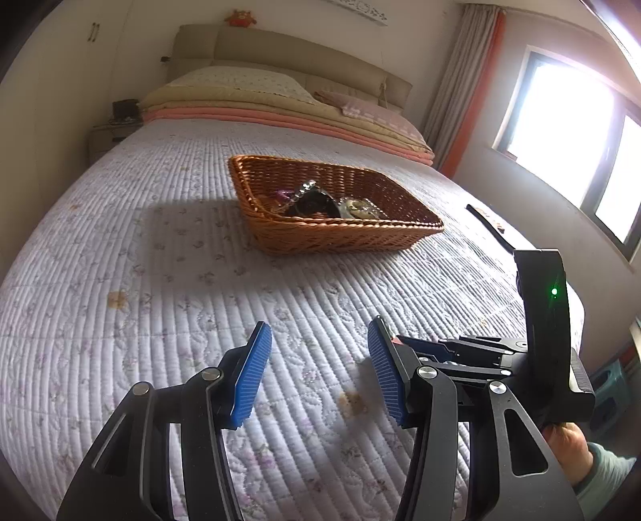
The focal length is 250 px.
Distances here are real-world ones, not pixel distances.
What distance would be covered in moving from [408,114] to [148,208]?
2.425 m

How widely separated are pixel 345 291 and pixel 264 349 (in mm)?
154

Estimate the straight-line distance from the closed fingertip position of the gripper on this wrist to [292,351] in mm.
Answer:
65

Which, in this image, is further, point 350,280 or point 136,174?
point 136,174

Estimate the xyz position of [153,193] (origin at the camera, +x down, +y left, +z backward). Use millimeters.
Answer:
(-109, 250, -297)

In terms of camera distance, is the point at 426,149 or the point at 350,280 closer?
the point at 350,280

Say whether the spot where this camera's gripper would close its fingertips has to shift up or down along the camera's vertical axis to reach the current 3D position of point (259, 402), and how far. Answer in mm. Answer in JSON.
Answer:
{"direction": "down", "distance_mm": 56}

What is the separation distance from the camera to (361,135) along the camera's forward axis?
122.2 centimetres

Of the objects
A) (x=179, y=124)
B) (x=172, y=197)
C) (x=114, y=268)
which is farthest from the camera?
(x=179, y=124)

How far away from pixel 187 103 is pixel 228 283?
1.045 m

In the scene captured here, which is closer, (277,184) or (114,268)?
(114,268)

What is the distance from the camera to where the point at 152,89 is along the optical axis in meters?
1.091

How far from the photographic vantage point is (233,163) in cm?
28.3

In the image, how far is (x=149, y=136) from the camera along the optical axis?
53.4 centimetres

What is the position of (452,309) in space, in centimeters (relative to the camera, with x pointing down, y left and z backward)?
(5.7, -17.1, -28.3)

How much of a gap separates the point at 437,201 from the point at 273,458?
79.7 centimetres

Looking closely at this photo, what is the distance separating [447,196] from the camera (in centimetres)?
87.1

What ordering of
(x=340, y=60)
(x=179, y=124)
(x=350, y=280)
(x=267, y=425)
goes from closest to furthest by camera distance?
(x=267, y=425), (x=350, y=280), (x=179, y=124), (x=340, y=60)

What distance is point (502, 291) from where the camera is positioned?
37.7cm

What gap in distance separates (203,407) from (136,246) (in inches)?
9.06

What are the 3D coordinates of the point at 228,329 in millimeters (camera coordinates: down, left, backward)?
(49, 72, -180)

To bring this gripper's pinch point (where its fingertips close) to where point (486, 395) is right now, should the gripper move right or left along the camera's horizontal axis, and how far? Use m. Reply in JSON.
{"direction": "right", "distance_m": 0.057}

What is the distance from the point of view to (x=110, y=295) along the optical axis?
6.19 inches

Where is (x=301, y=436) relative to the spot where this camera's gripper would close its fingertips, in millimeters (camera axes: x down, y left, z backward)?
(75, 12, -1)

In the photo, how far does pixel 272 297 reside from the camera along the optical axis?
220mm

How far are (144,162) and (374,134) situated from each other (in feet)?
4.056

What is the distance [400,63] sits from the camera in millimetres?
1553
